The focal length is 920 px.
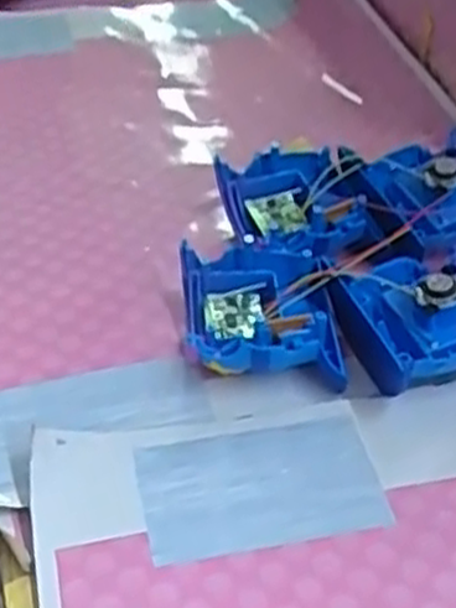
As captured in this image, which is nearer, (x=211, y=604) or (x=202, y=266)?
(x=211, y=604)

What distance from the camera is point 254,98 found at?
2.476ft

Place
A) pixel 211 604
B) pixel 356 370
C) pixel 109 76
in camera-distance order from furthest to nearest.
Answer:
pixel 109 76 → pixel 356 370 → pixel 211 604

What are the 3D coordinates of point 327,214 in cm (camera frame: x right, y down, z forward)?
(5.6, -4.9, 52.7)

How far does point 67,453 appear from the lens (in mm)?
424

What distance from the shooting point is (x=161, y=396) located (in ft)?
1.531

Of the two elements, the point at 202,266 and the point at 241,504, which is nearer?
the point at 241,504

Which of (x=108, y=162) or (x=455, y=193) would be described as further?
(x=108, y=162)

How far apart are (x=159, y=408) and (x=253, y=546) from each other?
0.097 meters

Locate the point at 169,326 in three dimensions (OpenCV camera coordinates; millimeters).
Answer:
(-32, 13, 509)

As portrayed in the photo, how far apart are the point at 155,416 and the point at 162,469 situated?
3.5 cm

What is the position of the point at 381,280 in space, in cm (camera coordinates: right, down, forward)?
(8.4, -1.2, 50.6)

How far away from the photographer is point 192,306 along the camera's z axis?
1.646ft

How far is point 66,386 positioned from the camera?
47.4cm

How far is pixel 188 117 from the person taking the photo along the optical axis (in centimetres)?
72.7

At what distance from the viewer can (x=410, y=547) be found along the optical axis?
38.6 cm

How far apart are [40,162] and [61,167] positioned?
0.056 ft

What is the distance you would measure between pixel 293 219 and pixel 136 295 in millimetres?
102

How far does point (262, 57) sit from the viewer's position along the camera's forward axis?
2.613 feet

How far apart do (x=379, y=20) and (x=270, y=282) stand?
0.352 meters

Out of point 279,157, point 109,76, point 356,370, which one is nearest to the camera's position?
point 356,370

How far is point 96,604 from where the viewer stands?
1.201 ft

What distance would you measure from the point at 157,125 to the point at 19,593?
1.380 feet
